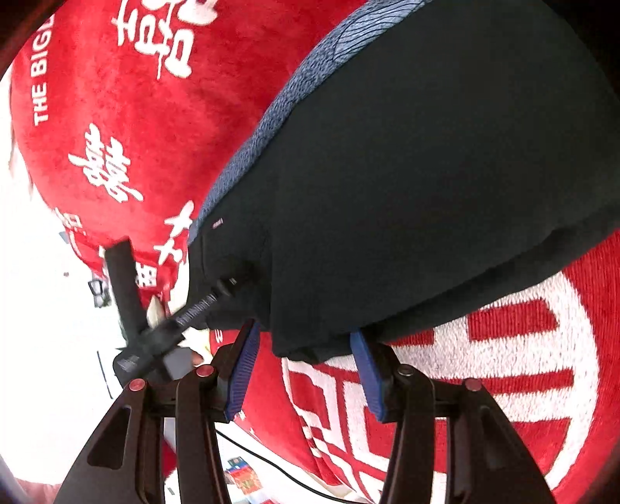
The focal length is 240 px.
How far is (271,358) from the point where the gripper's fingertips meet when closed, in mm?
156

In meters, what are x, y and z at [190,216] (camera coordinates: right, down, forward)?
(-0.266, -0.111, 0.509)

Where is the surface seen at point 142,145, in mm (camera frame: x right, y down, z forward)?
(-255, -188, 278)

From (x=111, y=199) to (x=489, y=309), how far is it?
2.086 feet

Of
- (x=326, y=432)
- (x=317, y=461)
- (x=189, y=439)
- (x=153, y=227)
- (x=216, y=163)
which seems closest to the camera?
(x=189, y=439)

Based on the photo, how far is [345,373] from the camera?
0.155 metres

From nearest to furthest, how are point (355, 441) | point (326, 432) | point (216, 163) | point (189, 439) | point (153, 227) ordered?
point (189, 439) → point (355, 441) → point (326, 432) → point (216, 163) → point (153, 227)

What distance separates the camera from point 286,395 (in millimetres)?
247

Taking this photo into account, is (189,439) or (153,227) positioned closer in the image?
(189,439)

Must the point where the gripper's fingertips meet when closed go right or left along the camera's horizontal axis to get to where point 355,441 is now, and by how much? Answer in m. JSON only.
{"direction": "right", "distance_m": 0.040}

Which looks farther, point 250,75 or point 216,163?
point 216,163

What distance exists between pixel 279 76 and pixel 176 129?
16.3cm

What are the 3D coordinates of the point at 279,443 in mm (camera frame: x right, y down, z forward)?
(-35, 252, 266)

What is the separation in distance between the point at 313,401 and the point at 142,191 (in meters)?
0.468

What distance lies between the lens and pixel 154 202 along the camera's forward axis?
425 millimetres

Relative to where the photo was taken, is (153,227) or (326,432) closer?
(326,432)

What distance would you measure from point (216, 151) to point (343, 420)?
14.83 inches

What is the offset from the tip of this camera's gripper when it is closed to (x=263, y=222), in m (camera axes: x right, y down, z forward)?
(-0.037, -0.074, 0.078)

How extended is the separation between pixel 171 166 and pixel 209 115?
134 millimetres

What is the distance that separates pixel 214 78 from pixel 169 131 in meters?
0.118

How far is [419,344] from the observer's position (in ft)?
0.352

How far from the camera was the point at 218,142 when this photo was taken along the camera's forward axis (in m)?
0.302

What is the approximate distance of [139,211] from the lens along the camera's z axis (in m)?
0.446

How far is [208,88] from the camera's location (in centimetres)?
20.4

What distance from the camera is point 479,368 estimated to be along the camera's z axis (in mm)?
79

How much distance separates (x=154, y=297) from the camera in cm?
116.9

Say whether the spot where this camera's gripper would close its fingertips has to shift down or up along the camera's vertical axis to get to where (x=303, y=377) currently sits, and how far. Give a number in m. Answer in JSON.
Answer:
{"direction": "down", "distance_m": 0.068}
